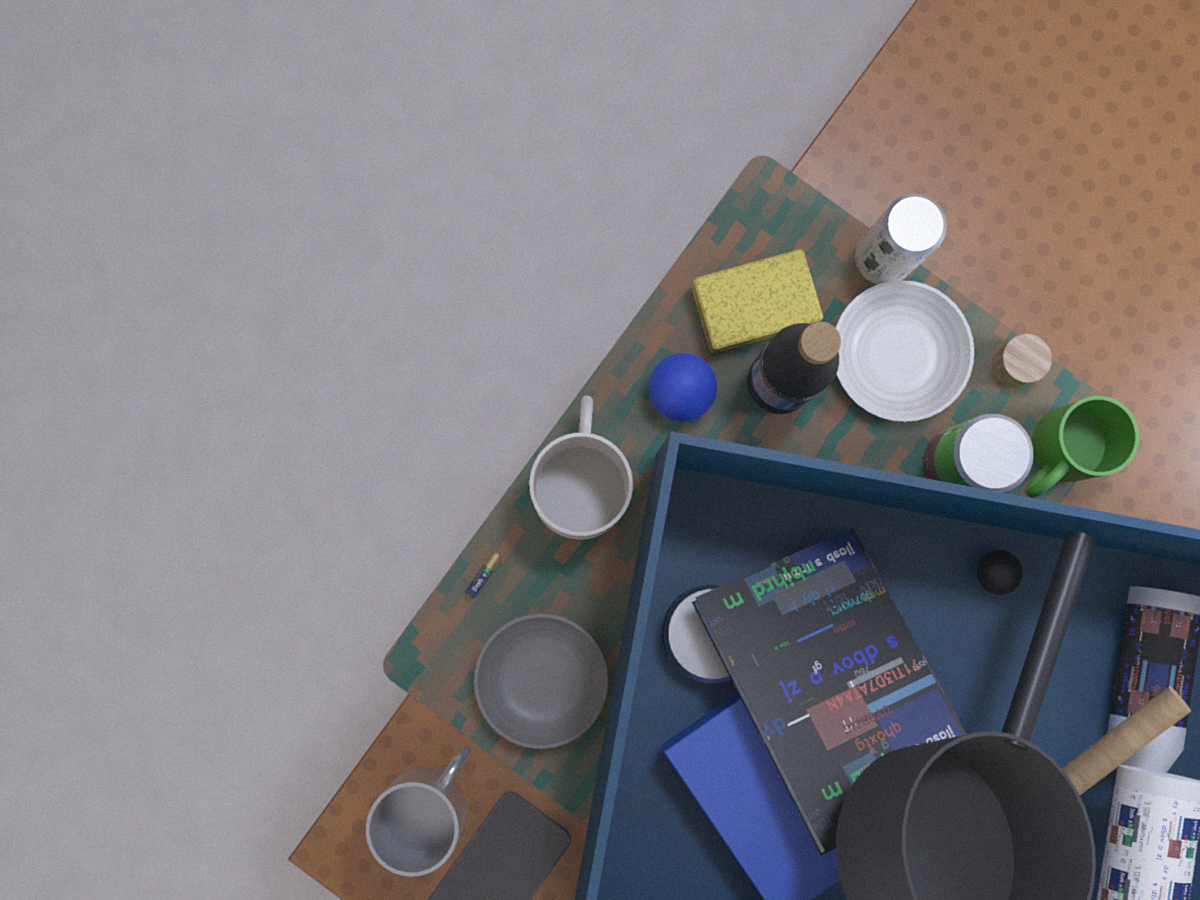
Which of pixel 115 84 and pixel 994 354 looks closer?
pixel 994 354

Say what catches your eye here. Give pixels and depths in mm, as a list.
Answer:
- cylinder (1021, 361): 1380 mm
- mug (1087, 441): 1410 mm

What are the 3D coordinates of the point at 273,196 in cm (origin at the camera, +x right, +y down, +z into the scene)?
(-48.4, -37.5, 232.0)

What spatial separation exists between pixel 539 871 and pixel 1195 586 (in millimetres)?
636

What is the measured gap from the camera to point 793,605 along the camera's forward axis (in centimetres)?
131.9

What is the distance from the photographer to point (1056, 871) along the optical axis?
120.4 centimetres

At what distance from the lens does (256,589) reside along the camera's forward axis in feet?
7.45

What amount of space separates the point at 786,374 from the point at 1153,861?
473mm

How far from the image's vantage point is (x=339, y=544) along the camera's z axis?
89.68 inches

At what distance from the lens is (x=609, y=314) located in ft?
7.60

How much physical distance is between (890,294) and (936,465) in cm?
16.5

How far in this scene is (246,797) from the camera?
2244 mm

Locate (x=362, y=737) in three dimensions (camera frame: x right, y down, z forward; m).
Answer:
(-0.342, 0.414, 2.254)

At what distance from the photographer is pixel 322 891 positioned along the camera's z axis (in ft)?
7.33

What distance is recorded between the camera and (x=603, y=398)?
1.41 meters

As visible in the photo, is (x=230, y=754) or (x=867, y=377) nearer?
(x=867, y=377)

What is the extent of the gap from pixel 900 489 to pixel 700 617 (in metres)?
0.21
